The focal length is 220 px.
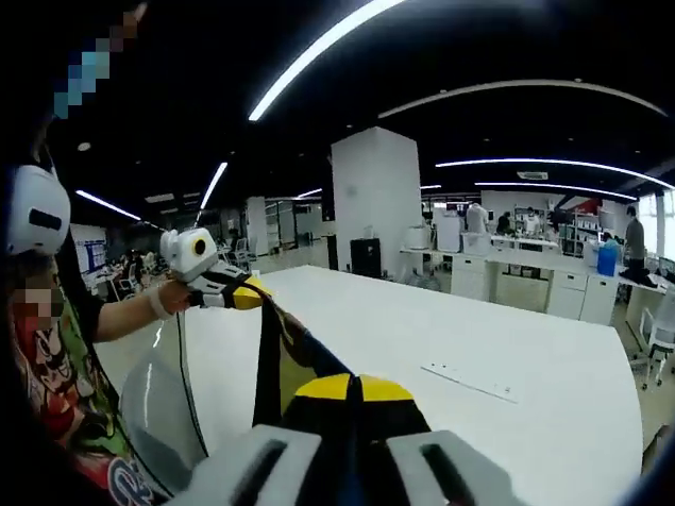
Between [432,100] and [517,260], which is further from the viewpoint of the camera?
[432,100]

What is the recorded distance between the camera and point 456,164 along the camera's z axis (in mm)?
4368

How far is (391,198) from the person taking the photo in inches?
120.93

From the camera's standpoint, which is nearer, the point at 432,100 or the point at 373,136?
the point at 432,100

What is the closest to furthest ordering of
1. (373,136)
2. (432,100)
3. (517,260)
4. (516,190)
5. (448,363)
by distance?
(448,363)
(517,260)
(432,100)
(373,136)
(516,190)

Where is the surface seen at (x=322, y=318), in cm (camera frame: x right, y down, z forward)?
(-6.4, 27.3, 91.1)

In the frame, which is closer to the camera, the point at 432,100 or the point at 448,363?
the point at 448,363

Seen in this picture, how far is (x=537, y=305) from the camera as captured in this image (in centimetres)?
225.4

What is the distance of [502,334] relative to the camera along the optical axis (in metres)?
0.599

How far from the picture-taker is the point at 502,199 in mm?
4750

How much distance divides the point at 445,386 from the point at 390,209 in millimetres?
2841

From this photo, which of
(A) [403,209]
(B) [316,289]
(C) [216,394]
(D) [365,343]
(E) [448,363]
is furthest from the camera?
(A) [403,209]

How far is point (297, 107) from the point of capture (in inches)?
98.24

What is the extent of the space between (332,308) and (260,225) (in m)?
5.137

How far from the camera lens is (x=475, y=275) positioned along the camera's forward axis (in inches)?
78.30

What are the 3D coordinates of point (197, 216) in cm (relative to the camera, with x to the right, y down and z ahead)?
(-403.1, -111.7, 548.2)

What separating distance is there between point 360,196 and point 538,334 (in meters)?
2.872

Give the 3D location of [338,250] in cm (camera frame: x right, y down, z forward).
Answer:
(1.7, -4.1, 350.4)

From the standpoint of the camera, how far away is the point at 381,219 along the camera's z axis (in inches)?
117.30

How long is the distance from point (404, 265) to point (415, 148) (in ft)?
6.502

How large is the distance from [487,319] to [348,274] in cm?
106.6

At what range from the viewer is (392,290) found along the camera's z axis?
121.5 cm

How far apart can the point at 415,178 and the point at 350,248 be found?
160.7 centimetres
